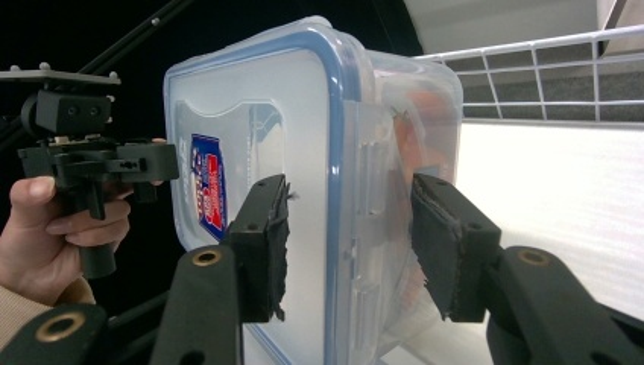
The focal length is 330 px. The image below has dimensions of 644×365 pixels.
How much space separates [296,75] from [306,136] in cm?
1.9

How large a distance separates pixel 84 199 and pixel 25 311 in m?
0.12

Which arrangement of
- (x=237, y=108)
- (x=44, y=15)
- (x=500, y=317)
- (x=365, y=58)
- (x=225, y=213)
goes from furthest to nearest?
(x=44, y=15) > (x=225, y=213) > (x=237, y=108) > (x=365, y=58) > (x=500, y=317)

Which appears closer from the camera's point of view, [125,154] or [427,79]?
[427,79]

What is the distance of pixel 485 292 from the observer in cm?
7.2

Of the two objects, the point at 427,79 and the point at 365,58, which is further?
the point at 427,79

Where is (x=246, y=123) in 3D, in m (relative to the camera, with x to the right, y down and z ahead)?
(-0.037, -0.029, 0.165)

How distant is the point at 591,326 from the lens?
0.166 feet

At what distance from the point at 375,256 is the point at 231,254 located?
49mm

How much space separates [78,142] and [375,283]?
0.26 metres

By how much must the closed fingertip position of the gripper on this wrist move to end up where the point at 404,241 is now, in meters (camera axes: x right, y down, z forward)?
(0.020, 0.014, 0.002)

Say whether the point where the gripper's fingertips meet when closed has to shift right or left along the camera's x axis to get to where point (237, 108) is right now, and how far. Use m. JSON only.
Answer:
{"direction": "left", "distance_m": 0.052}

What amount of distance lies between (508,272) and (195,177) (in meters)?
0.22

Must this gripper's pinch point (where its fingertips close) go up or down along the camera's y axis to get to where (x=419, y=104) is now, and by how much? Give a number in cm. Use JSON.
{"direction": "up", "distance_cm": 3.4}

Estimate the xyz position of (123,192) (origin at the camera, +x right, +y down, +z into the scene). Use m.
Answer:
(-0.160, 0.008, 0.267)

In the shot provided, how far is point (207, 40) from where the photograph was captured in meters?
1.11

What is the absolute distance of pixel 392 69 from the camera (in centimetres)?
10.7

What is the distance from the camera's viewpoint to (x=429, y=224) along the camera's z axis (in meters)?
0.09

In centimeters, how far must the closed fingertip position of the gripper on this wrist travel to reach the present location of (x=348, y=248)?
2.2

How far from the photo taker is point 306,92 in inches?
3.95

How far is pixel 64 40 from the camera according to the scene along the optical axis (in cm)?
90.8

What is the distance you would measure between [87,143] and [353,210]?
0.25 m

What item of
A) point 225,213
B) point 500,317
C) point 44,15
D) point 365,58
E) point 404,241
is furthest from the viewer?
point 44,15

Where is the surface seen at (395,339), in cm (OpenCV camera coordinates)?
(3.1, 6.7, 14.0)

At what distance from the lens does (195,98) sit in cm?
21.8

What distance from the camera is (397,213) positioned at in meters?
0.10

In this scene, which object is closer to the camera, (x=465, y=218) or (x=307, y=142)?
(x=465, y=218)
